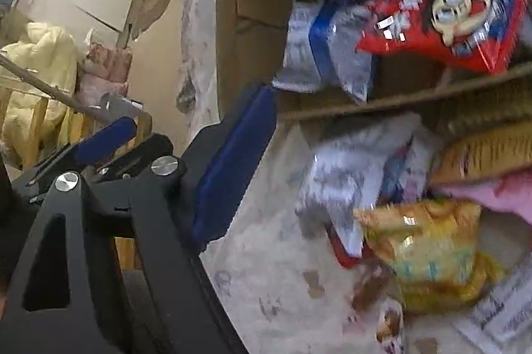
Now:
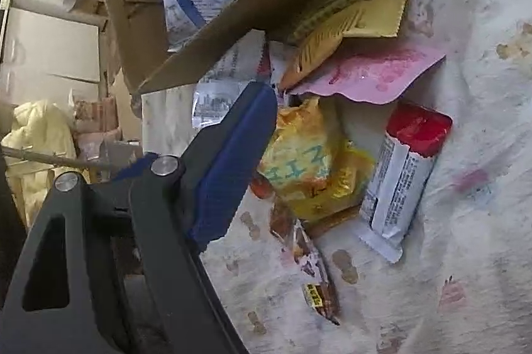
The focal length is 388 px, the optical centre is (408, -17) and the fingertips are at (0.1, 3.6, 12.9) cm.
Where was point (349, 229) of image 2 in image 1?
[449, 321]
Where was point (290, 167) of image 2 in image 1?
[429, 266]
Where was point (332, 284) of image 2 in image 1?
out of view
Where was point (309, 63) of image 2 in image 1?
[479, 170]
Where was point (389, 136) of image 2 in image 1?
out of view
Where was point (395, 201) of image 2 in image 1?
[525, 311]
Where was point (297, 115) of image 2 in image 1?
[451, 218]
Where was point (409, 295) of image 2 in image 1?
out of view
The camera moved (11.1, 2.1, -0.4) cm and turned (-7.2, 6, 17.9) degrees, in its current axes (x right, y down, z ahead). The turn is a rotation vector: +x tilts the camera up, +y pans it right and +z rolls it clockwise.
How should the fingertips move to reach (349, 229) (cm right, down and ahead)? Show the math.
Same point in image 1: (449, 321)
Lens distortion: too large to triangulate
Depth ≈ 22.0 cm
Right of the camera ≈ -3.9 cm
Down from the camera ≈ 16.5 cm
From the fingertips = (right, down, depth) − fingertips = (-3.9, 16.5, 22.0) − (0.1, 3.6, 12.9) = (-4.0, 12.9, 9.1) cm
Would closing now pinch that exact spot? no
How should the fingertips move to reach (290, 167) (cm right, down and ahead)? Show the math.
Same point in image 1: (429, 266)
Lens distortion: too large to triangulate
Depth ≈ 21.0 cm
Right of the camera ≈ -7.2 cm
Down from the camera ≈ 11.3 cm
From the fingertips = (right, down, depth) − fingertips = (-7.2, 11.3, 21.0) − (0.1, 3.6, 12.9) = (-7.3, 7.7, 8.1) cm
Would closing now pinch that exact spot? no
